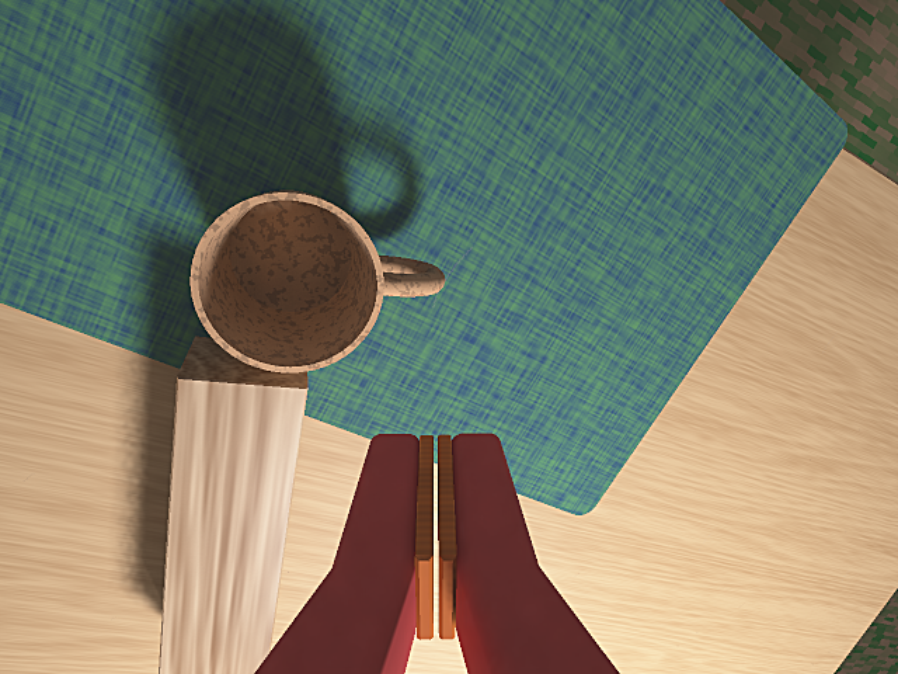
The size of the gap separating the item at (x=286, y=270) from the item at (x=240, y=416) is 1.1 centimetres.
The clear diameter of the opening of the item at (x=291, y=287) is 6.6 centimetres.
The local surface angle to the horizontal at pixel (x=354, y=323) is 85°.
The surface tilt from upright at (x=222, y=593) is 90°.
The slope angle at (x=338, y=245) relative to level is 0°.
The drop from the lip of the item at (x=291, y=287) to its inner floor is 5.5 centimetres.
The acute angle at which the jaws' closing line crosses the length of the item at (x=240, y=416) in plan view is 78°.
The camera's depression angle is 65°.
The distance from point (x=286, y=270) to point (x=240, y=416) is 7.2 centimetres.
